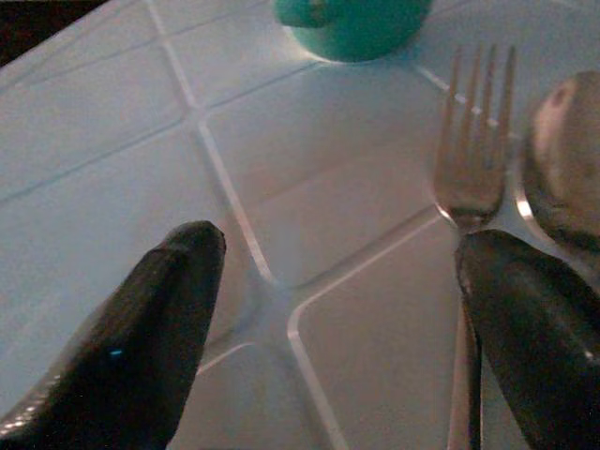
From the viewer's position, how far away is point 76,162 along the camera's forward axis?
0.518 ft

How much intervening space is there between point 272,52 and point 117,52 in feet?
0.296

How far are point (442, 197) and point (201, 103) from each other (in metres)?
0.115

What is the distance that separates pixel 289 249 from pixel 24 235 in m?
0.099

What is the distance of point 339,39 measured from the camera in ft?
0.524

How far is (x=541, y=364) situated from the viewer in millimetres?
67

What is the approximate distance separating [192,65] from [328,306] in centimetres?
15.0

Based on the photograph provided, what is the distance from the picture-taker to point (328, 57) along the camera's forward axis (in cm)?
17.4

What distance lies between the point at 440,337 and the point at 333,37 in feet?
0.416

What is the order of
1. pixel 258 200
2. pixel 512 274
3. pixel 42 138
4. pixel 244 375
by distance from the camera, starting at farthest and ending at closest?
pixel 42 138 → pixel 258 200 → pixel 244 375 → pixel 512 274

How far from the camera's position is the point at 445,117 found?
145mm

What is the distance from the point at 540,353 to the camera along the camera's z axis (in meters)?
0.068

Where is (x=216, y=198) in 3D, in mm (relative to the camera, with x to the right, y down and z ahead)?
(-31, -8, 138)

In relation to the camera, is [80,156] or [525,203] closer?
[525,203]

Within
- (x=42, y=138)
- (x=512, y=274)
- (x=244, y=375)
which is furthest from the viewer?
(x=42, y=138)

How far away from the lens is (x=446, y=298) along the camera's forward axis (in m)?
0.104

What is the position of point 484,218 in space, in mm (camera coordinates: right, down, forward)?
(60, -1, 120)

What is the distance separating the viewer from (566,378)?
61mm

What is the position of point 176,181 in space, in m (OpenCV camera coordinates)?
(-0.047, -0.015, 0.145)

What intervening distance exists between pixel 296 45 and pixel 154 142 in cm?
8.9

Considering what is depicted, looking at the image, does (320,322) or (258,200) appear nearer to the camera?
(320,322)

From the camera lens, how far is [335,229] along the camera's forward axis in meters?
0.125
